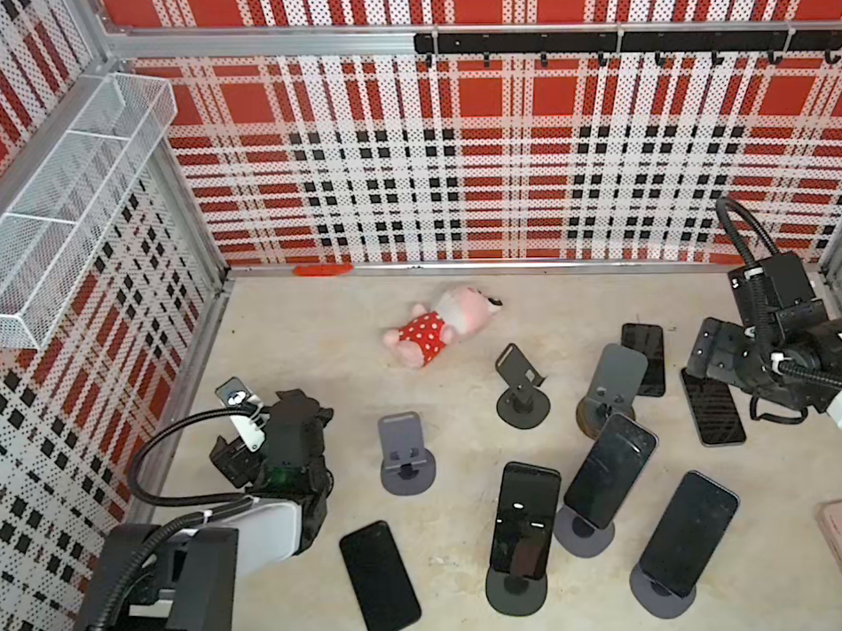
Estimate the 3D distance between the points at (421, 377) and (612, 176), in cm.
48.7
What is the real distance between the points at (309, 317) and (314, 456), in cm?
47.9
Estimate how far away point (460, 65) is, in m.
0.965
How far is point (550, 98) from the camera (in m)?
1.011
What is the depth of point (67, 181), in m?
0.819
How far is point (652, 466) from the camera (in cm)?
82.8
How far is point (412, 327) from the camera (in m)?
1.073
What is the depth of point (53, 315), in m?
0.676
